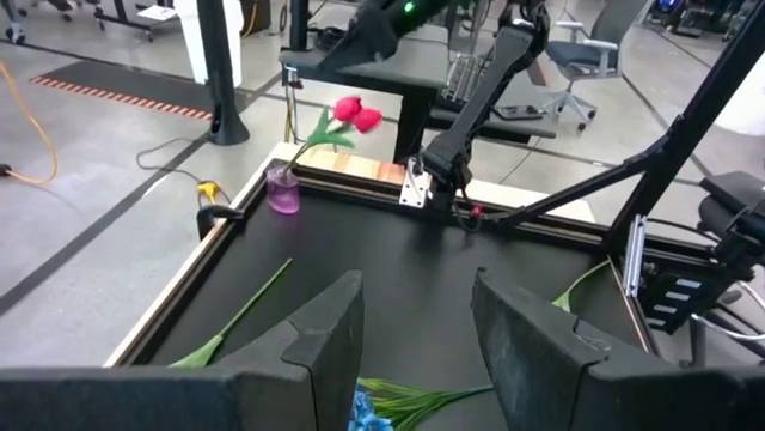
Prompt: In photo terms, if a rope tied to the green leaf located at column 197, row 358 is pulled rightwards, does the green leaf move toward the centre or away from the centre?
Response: toward the centre

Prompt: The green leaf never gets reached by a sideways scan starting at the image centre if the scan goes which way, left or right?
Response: right

